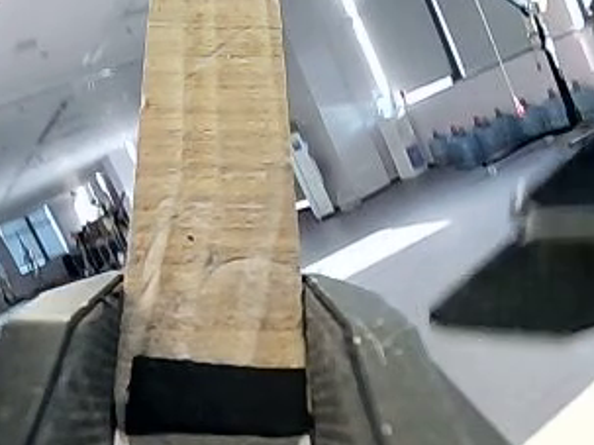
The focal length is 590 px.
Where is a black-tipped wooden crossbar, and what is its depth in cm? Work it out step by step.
Position in the image: (212, 112)
Edges: (136, 160), (290, 153)
Span in the image = sqrt((290 - 136)^2 + (160 - 153)^2) = 154 px
True span ≈ 2.9 cm
Distance from the camera = focal length * true span / span in the image = 590 * 2.9 / 154 = 11.1 cm
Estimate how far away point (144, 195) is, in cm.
10.8
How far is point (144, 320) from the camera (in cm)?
9.6
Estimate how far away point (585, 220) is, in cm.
14.4
